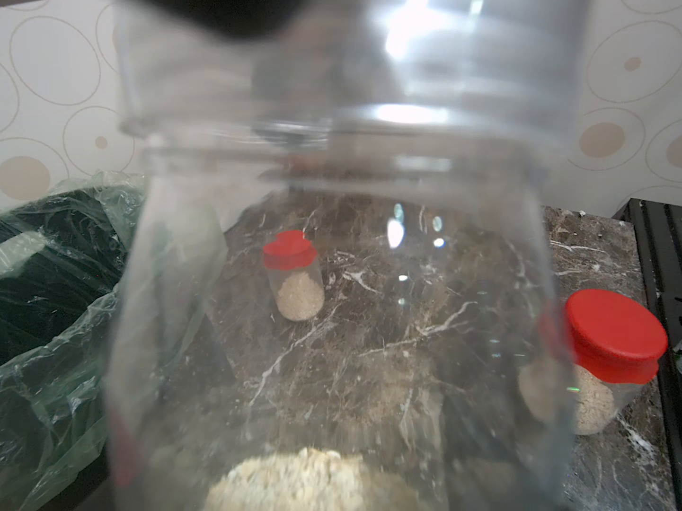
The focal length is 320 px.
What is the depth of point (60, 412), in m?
0.167
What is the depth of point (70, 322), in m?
0.332
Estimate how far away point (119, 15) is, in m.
0.489
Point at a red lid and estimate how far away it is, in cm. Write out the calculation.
Pixel: (617, 332)
Edge pixels: (595, 375), (628, 298)
Size in pixels = √((628 − 595)² + (375 − 298)²) = 84 px
Physical size ≈ 7.0 cm
Depth = focal length × physical size / size in pixels = 320 × 7.0 / 84 = 26.7 cm
